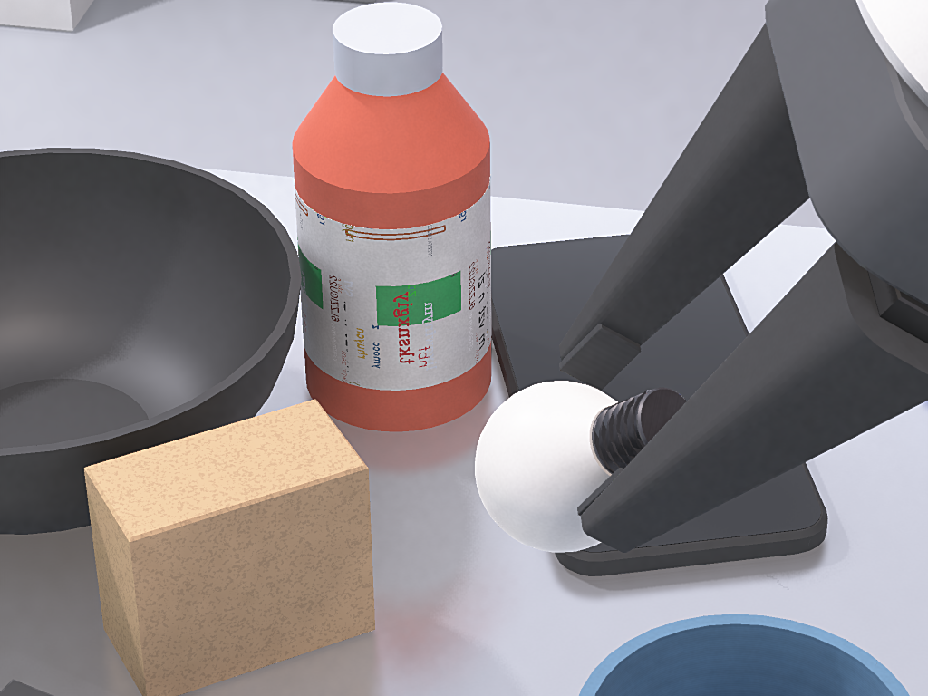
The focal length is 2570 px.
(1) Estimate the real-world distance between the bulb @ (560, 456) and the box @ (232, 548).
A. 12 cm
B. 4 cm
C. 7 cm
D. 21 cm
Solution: A
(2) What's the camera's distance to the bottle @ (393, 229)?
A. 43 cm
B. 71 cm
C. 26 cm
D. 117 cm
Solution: B
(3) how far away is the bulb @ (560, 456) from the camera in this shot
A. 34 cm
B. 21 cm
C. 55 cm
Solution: C
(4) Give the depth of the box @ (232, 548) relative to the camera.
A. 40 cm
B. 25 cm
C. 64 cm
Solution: C
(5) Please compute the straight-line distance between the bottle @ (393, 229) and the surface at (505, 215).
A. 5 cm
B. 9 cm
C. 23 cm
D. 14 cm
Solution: D
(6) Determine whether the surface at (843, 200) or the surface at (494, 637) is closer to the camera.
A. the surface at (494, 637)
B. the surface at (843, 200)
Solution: B
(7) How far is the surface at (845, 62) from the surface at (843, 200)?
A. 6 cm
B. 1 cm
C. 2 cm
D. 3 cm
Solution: D
